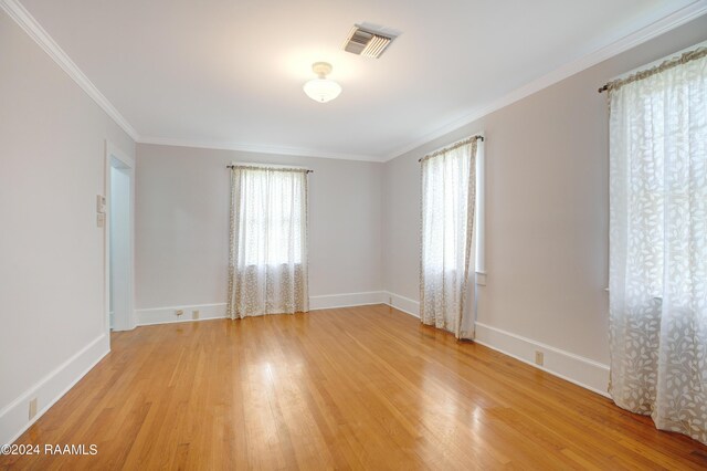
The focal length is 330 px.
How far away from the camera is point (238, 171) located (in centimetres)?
527

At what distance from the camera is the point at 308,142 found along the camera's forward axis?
5.29 meters

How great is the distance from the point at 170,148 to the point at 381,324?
13.6 feet

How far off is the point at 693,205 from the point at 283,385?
10.6 ft

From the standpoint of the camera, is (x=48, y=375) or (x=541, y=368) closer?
(x=48, y=375)

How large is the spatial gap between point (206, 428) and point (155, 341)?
7.86 feet

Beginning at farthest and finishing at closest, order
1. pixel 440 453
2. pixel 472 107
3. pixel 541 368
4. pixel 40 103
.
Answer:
pixel 472 107 > pixel 541 368 > pixel 40 103 > pixel 440 453

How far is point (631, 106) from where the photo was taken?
2428mm

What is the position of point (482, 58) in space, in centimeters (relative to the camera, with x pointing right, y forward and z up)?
(108, 277, 149)

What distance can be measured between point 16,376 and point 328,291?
4175mm

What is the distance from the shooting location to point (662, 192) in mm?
2258

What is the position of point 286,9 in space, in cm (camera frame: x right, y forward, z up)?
(-44, 215, 148)

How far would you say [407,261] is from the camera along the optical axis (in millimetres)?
5531

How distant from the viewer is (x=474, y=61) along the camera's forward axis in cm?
282

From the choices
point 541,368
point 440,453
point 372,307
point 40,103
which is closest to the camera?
point 440,453

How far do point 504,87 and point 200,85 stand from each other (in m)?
3.03

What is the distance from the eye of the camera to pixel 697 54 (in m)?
2.07

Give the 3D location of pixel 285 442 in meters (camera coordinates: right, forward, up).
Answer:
(-0.43, 2.07, -1.31)

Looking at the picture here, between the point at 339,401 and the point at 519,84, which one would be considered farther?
the point at 519,84

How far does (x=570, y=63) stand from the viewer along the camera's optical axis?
112 inches

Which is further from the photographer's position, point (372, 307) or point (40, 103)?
point (372, 307)

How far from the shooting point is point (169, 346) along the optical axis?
3.91m

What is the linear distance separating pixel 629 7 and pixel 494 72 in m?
1.00
